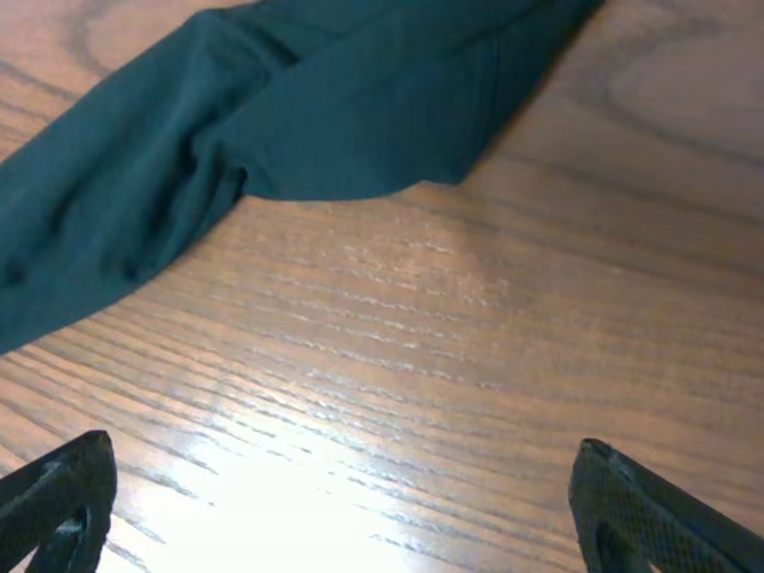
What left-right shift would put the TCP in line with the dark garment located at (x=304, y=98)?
left: 0.017 m

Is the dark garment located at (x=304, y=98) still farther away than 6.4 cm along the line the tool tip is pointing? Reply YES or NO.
YES

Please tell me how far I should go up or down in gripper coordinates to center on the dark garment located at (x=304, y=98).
up: 0.052 m

